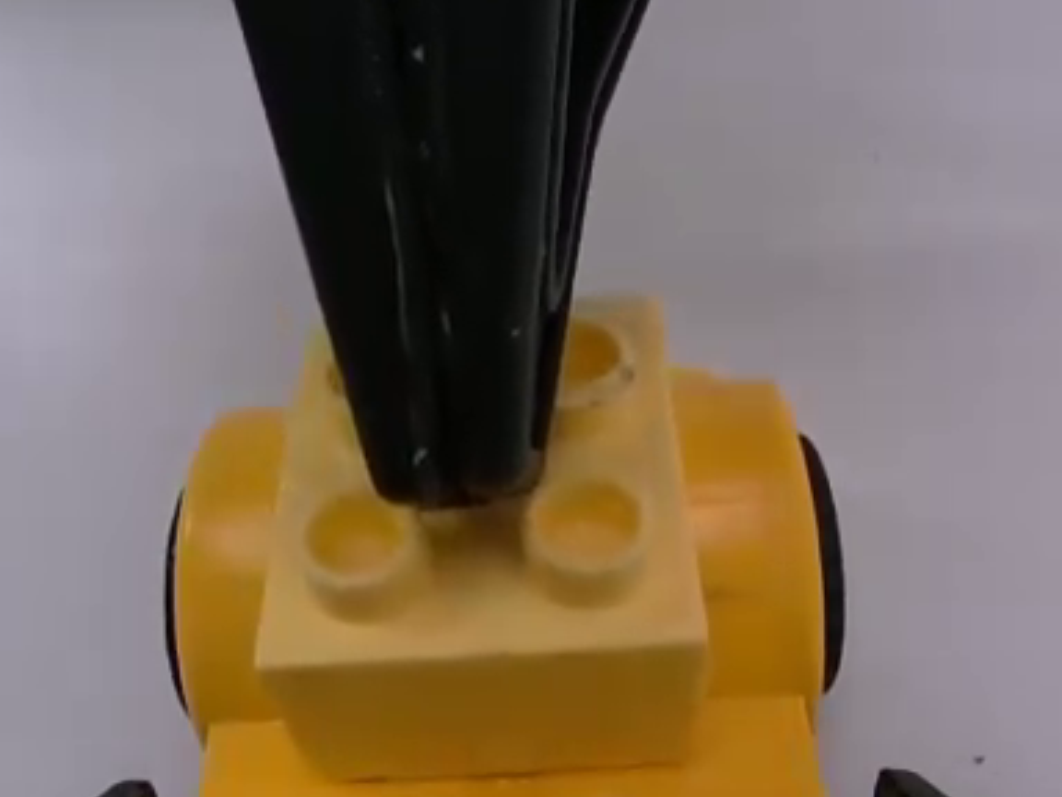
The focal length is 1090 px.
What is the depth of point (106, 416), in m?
0.15
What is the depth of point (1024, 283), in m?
0.16
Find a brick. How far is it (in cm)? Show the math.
Location: (496, 698)
Edges: (269, 559), (693, 526)
Apparent size = √((693 − 269)² + (559 − 526)²) = 425 px
Physical size ≈ 3.3 cm
Depth = focal length × physical size / apparent size = 1090 × 3.3 / 425 = 8.5 cm
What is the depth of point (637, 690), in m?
0.08
